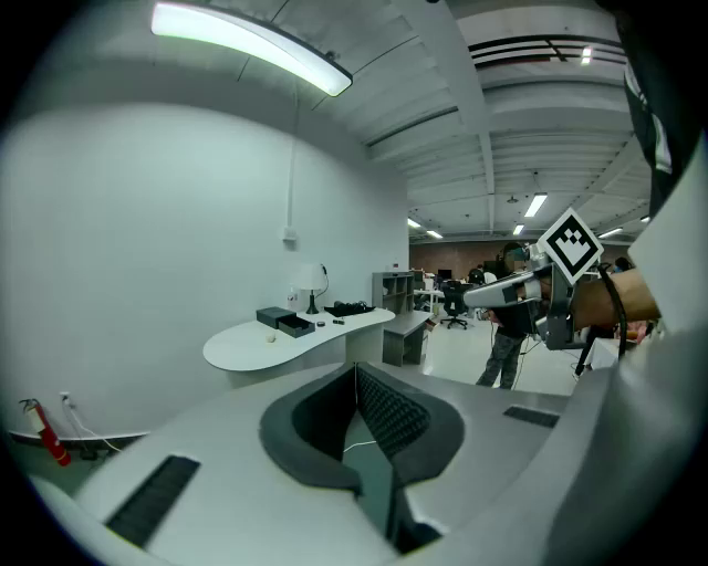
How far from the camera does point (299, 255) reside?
121.3 cm

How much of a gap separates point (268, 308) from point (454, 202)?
4.094 m

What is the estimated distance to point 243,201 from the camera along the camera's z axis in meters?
0.882

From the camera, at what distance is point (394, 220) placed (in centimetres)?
218.0

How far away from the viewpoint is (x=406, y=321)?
2015mm

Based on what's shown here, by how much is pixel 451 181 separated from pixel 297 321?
3.180 m

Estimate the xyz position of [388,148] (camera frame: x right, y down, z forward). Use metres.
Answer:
(0.388, -1.519, 1.546)

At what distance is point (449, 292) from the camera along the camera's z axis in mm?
3414

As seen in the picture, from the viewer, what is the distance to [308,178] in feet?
3.935

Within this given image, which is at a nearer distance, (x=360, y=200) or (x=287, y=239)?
(x=287, y=239)

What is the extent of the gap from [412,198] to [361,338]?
326.1 cm

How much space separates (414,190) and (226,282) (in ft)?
10.974

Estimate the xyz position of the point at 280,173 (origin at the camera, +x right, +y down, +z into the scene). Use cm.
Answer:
(-53.9, -81.2, 102.8)

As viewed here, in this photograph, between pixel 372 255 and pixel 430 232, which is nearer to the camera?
pixel 372 255

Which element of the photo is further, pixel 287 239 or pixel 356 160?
pixel 356 160

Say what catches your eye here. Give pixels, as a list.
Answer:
- box (291, 322)

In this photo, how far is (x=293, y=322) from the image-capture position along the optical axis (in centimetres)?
95.0

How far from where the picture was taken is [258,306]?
1.010 metres
